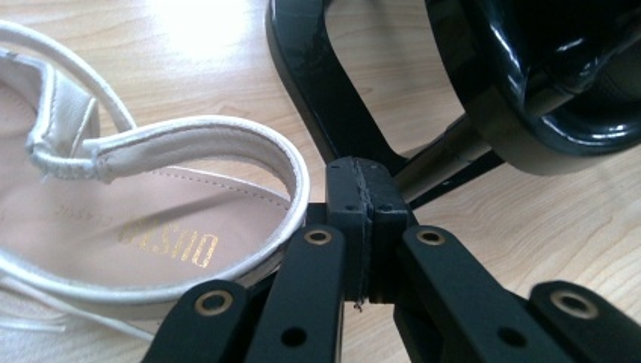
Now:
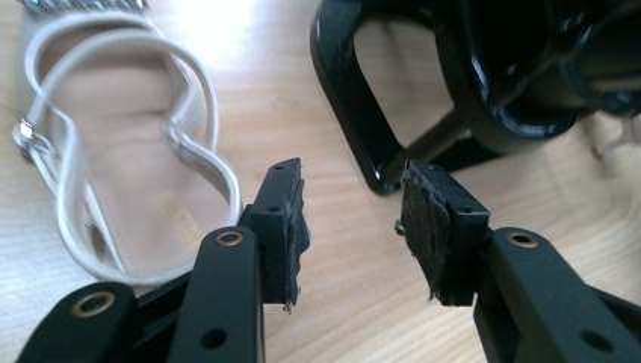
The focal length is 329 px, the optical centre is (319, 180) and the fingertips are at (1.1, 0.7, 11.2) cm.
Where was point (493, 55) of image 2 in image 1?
[534, 23]
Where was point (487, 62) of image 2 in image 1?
[523, 37]
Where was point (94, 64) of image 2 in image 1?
out of view
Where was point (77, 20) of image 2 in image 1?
out of view
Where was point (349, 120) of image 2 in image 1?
[322, 128]
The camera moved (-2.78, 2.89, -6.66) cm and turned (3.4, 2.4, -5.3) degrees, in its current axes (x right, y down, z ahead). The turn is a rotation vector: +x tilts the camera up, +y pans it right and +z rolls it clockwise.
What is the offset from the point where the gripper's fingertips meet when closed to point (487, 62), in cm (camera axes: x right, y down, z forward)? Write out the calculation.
Same point in image 1: (523, 37)
Lens distortion: small
With the camera's turn undone = (523, 37) rotated by (-3.4, -2.4, 5.3) degrees = (511, 81)
Disparity in x = 511 − 487 = 24 px
Pixels from centre = 511 − 319 = 192 px
Depth = (focal length × move right − pixels from centre × move ahead) / disparity = (329 × (-2.78) − 192 × (-6.66)) / 24 = (-914.62 − (-1278.72)) / 24 = 364.1 / 24 = 15.2 cm
Right of the camera = (x − centre x) × depth / focal length = (487 − 319) × 15.2 / 329 = 7.8 cm
Down from the camera = (y − centre y) × depth / focal length = (62 − 180) × 15.2 / 329 = -5.5 cm
From the fingertips = (right, down, depth) − fingertips = (7.8, -5.5, 15.2) − (1.1, 0.7, 11.2) = (6.7, -6.2, 4.0) cm
Is that point where the fingertips would close? no
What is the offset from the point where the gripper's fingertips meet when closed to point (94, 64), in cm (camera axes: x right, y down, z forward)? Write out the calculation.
Same point in image 1: out of view, so can't triangulate
Depth ≈ 18.6 cm
Right of the camera ≈ -12.9 cm
Down from the camera ≈ -6.7 cm
From the fingertips = (right, down, depth) − fingertips = (-12.9, -6.7, 18.6) − (1.1, 0.7, 11.2) = (-14.0, -7.4, 7.4) cm
Is that point where the fingertips would close? no
